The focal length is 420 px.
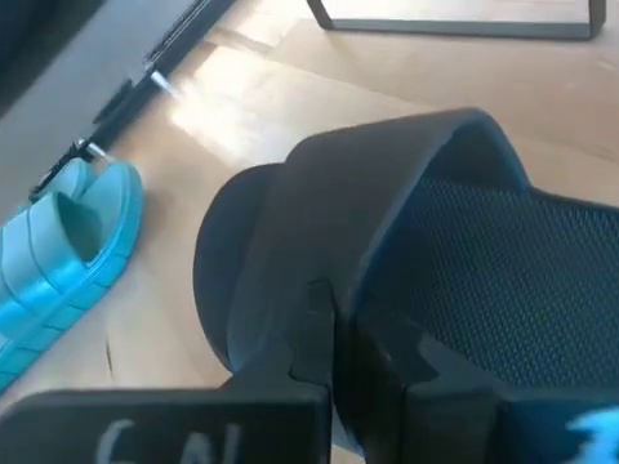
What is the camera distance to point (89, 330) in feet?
1.008

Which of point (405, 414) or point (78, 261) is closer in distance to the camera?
point (405, 414)

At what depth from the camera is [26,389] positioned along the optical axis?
1.032ft

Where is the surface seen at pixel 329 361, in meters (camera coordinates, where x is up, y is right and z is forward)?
(-0.020, 0.003, 0.065)

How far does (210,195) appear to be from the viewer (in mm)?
313

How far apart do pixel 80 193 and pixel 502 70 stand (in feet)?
1.134

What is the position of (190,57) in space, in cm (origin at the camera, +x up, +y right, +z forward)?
(20.9, -14.3, 50.0)

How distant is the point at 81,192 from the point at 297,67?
220 millimetres

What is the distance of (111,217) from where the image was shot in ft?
1.046

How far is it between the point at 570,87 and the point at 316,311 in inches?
6.89

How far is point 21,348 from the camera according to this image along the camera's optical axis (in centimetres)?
30.9

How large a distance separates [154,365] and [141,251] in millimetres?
108

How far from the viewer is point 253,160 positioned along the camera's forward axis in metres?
0.305

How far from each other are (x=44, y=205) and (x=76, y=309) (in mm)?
84

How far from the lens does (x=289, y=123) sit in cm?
30.4

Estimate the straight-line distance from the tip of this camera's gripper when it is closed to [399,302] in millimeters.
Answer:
19

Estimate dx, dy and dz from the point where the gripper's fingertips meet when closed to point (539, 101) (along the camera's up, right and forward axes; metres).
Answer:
(0.079, 0.096, 0.084)

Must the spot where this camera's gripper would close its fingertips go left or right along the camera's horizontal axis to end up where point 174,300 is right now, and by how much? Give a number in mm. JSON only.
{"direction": "left", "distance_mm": 96}

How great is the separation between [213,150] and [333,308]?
28.8 cm

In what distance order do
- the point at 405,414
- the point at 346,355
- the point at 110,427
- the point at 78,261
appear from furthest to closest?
the point at 78,261, the point at 346,355, the point at 405,414, the point at 110,427

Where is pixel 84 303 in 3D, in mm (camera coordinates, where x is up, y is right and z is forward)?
(-54, -168, 311)

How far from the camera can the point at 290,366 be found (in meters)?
0.062

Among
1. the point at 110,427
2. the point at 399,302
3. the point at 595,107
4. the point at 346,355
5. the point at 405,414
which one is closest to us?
the point at 110,427

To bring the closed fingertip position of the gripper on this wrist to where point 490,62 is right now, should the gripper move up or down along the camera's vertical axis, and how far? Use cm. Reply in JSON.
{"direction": "up", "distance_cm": 10.9}

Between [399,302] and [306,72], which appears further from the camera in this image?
[306,72]

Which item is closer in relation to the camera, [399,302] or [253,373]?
[253,373]

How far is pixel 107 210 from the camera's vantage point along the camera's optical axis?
329mm
